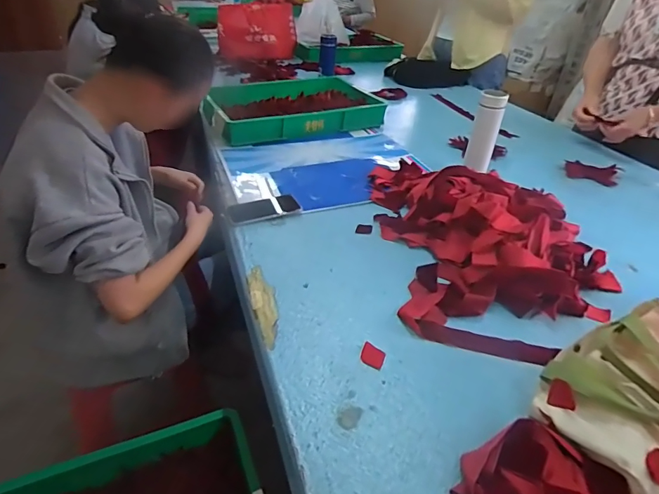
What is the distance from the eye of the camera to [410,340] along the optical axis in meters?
0.677

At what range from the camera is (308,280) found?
767mm

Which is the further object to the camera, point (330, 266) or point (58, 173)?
point (330, 266)

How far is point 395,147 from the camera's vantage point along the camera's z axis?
1.287m

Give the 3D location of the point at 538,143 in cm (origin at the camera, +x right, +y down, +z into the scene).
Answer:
(66.0, -33.4, 136.6)

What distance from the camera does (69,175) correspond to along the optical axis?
0.602 m

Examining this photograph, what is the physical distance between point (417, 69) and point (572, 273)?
1.464m

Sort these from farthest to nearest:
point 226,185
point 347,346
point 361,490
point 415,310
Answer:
point 226,185 → point 415,310 → point 347,346 → point 361,490

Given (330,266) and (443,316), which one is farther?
(330,266)

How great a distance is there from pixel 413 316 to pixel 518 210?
40.0cm

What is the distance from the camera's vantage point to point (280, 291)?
0.739 meters

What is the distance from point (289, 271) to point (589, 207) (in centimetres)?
80.9

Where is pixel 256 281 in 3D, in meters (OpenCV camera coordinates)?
(-0.133, 0.059, 0.755)

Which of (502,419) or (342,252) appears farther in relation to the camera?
(342,252)

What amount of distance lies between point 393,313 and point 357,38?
82.67 inches

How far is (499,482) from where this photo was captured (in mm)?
483

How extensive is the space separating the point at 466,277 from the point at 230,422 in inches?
18.89

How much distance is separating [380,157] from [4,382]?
1236mm

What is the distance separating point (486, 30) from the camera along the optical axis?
1.769 metres

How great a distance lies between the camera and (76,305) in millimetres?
798

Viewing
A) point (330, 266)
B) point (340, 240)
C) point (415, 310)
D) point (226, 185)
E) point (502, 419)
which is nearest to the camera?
point (502, 419)

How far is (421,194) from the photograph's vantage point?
972mm

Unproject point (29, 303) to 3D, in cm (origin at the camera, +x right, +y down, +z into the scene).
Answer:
(-94.3, 17.6, 128.1)
